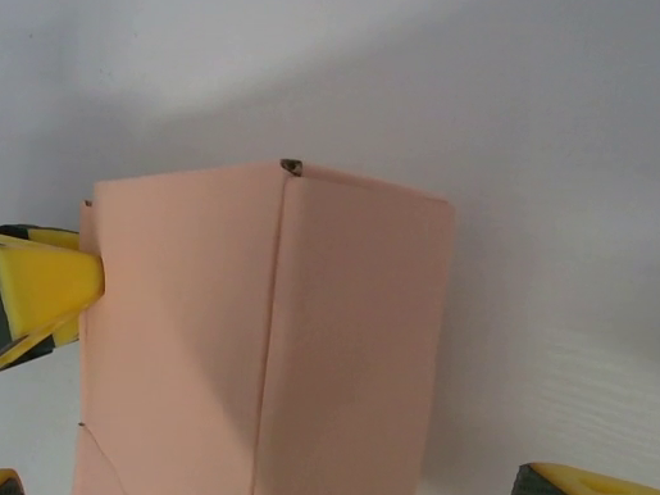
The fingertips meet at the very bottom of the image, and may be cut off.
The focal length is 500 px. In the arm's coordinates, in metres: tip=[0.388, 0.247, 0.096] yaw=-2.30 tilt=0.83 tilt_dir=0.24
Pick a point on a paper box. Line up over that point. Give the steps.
Paper box: at (259, 336)
Where the gripper would land: (272, 491)
Error right in the picture ≈ -0.001 m
Error up in the picture ≈ 0.028 m
Picture right, in the arm's axes = (cos(yaw), sin(yaw)) = (cos(-2.30), sin(-2.30)) = (-0.666, -0.746)
Picture up, in the arm's axes = (-sin(yaw), cos(yaw)) = (0.746, -0.666)
Move = error right × picture right + error up × picture up = -0.001 × (-0.666, -0.746) + 0.028 × (0.746, -0.666) = (0.022, -0.018) m
Target = tip + move = (0.388, 0.247) + (0.022, -0.018) = (0.410, 0.229) m
Length of the move = √(0.022² + (-0.018)²) = 0.028 m
Lined up to begin with (within 0.02 m)? 0.028 ≥ 0.02, so no
